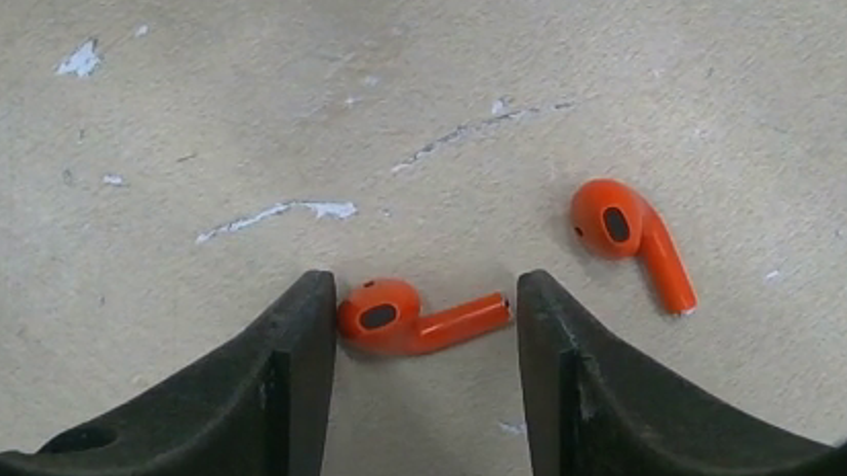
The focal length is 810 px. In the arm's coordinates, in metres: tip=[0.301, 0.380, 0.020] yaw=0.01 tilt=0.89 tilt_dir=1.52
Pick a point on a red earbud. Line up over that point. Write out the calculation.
Red earbud: at (616, 222)
Going straight down, the gripper lands at: (424, 284)
Gap right in the image ≈ 0.034 m
Gap up in the image ≈ 0.012 m
Image right, in the arm's axes = (cos(yaw), sin(yaw)) = (cos(0.01), sin(0.01)) = (1.000, 0.010)
Image up, in the arm's axes = (-sin(yaw), cos(yaw)) = (-0.010, 1.000)
Move = gap right × image right + gap up × image up = 0.034 × (1.000, 0.010) + 0.012 × (-0.010, 1.000) = (0.034, 0.012) m
Goal = tip + move = (0.301, 0.380) + (0.034, 0.012) = (0.335, 0.392) m
Distance to move = √(0.034² + 0.012²) = 0.036 m
Lined up before moving (within 0.02 m)? 0.036 ≥ 0.02, so no
